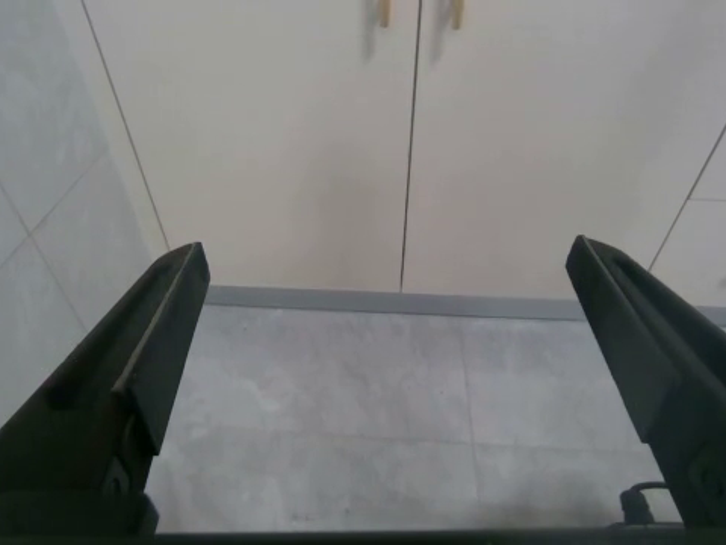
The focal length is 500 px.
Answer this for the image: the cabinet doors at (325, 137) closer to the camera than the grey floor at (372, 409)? yes
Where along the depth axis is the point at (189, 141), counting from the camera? 68.9cm
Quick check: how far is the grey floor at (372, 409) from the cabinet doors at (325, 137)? 44.9cm
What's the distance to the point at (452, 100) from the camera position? 63.7cm
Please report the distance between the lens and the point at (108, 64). 61.4cm
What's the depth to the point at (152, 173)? 72.6cm
